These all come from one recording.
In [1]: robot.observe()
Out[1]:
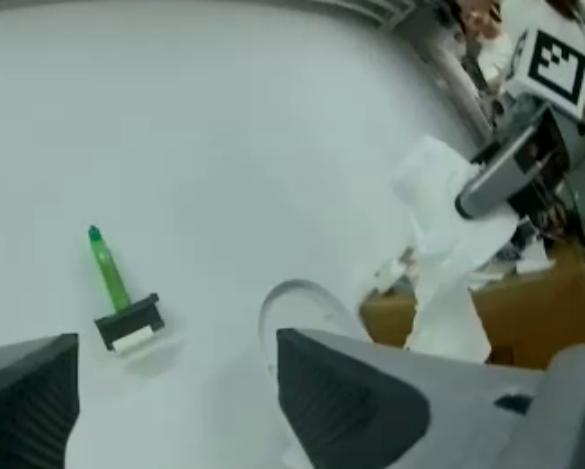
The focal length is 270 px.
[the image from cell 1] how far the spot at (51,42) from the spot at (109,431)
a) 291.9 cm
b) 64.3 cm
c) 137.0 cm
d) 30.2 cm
c
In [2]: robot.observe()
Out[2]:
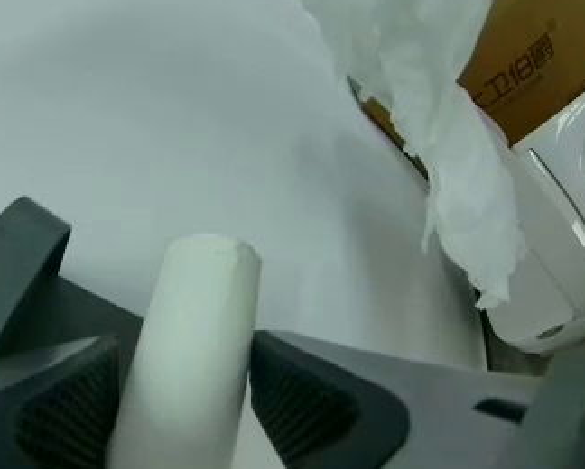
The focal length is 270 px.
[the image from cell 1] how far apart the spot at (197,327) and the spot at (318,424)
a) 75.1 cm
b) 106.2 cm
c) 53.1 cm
a
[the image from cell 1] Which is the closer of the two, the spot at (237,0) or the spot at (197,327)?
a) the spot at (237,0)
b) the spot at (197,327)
b
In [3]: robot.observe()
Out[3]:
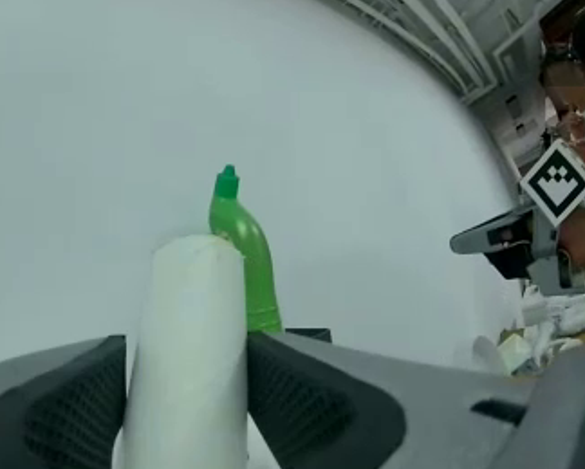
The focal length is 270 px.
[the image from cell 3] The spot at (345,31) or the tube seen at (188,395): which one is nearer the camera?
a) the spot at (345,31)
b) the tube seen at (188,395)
b
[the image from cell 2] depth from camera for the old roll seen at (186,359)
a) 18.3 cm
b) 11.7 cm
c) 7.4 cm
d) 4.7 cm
c
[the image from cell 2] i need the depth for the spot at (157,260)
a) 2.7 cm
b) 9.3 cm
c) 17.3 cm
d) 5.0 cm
c
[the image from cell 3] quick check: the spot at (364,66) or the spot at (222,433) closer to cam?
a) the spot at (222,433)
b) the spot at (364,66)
a
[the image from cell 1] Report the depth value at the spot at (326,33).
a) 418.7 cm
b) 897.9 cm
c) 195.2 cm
c
